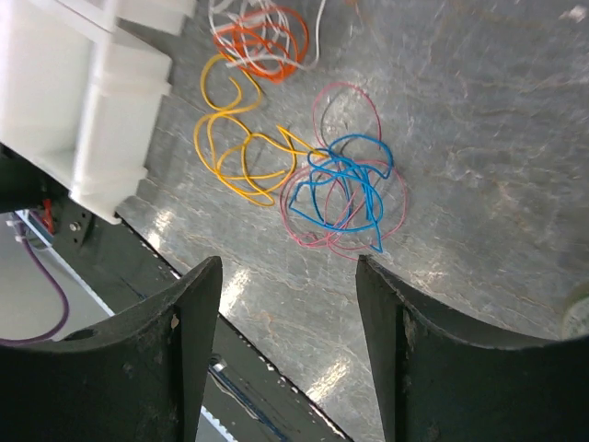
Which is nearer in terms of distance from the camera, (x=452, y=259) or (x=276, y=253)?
(x=452, y=259)

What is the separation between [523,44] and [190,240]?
313 mm

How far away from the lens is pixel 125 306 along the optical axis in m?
0.428

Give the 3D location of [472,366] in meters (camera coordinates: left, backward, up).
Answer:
(-0.027, -0.055, -0.022)

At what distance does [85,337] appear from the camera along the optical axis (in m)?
0.071

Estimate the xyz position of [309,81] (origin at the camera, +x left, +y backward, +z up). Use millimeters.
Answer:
(-13, -275, 107)

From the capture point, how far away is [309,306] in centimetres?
32.2

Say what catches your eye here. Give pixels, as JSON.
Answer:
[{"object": "cables", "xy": [304, 175]}]

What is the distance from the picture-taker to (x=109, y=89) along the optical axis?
27.2 centimetres

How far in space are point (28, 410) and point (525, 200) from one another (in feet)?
0.872

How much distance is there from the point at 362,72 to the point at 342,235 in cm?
12.4

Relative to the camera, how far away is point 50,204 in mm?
435

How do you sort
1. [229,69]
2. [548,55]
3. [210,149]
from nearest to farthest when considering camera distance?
[548,55]
[229,69]
[210,149]

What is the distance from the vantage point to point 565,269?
23.1cm

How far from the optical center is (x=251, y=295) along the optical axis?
0.347 m

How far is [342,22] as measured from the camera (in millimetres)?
255

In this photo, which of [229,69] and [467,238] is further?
[229,69]

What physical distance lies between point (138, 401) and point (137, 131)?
0.311 m
